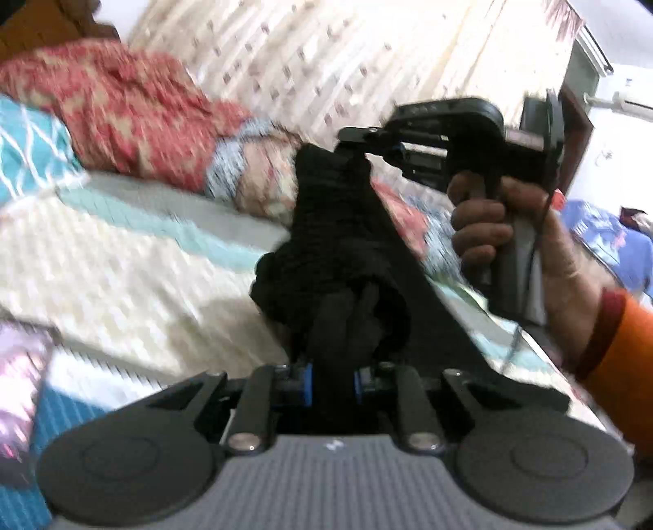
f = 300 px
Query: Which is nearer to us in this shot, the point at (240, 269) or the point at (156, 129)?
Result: the point at (240, 269)
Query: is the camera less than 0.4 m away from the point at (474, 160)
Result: yes
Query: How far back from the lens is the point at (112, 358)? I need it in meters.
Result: about 0.205 m
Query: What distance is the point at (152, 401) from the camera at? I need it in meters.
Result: about 0.072 m
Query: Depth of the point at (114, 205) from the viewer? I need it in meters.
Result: about 0.424 m
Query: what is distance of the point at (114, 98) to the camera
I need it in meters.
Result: about 0.501 m
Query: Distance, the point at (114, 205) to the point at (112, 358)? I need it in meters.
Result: about 0.358 m
